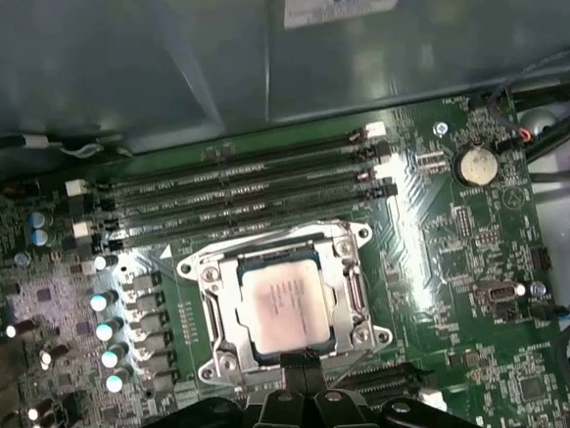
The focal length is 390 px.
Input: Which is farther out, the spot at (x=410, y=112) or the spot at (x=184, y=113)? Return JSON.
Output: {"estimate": "spot at (x=410, y=112)"}
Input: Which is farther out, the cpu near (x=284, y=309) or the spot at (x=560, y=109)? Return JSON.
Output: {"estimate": "spot at (x=560, y=109)"}
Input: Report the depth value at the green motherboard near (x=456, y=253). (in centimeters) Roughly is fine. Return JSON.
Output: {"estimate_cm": 21}
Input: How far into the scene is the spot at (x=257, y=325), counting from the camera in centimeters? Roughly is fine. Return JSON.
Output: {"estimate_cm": 19}
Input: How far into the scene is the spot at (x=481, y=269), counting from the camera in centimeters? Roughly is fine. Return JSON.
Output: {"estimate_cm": 21}
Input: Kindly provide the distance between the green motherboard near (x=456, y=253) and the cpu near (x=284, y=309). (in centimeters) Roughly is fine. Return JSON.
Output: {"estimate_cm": 10}
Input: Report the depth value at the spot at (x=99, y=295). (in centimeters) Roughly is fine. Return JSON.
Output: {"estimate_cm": 19}
